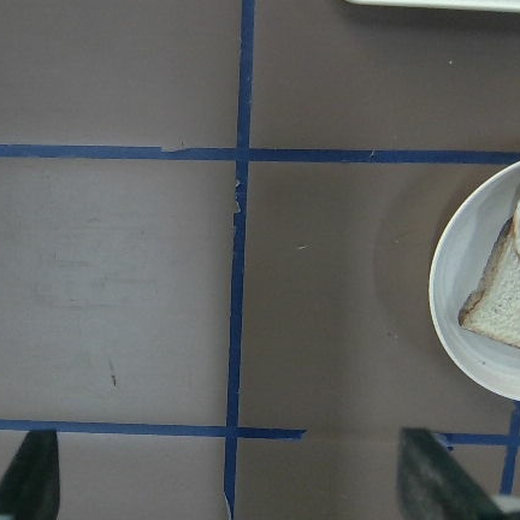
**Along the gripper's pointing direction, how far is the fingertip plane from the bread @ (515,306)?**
0.276 metres.

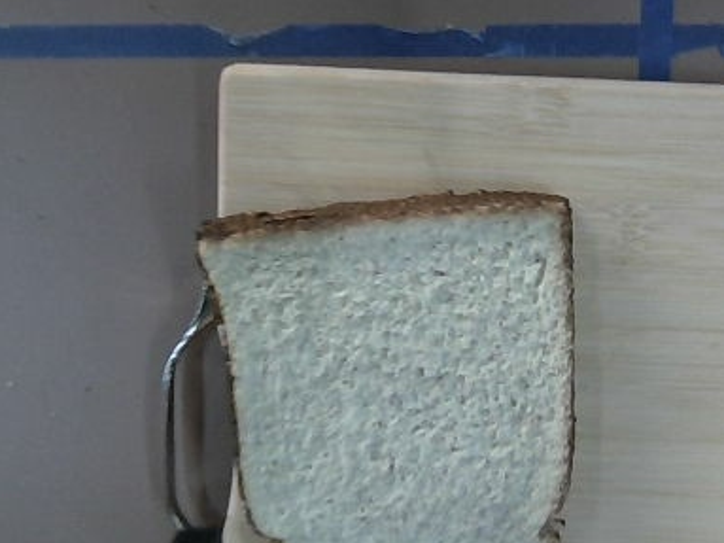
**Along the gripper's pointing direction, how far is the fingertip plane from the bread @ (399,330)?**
0.078 metres.

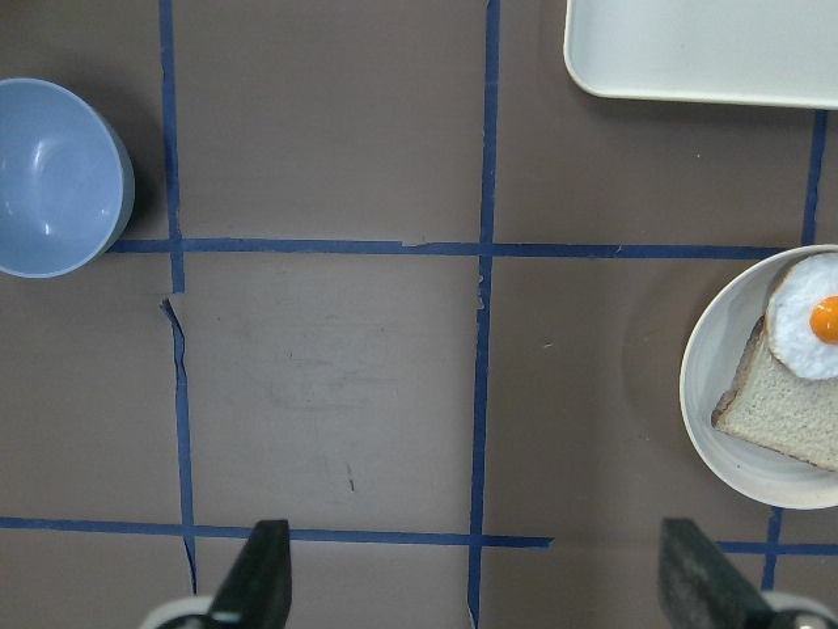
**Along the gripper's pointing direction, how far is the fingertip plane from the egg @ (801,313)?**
0.283 metres.

